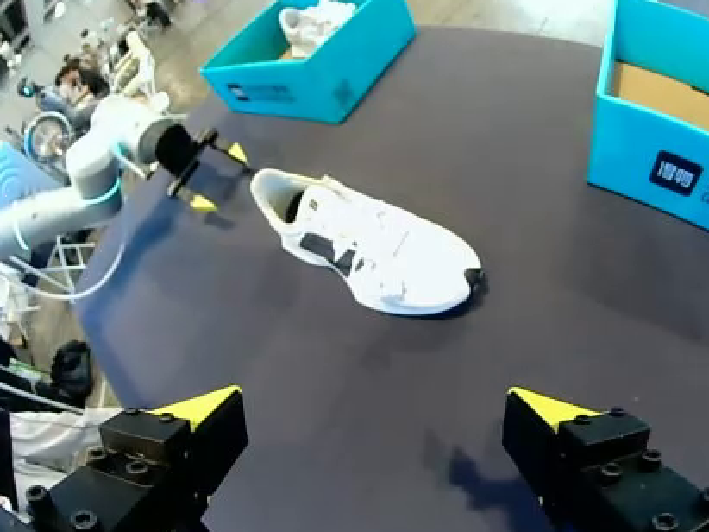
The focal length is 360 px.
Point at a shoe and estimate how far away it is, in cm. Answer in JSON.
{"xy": [370, 244], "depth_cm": 37.9}
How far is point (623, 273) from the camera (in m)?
0.335
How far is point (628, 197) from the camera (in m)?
0.365
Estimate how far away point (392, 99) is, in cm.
58.4
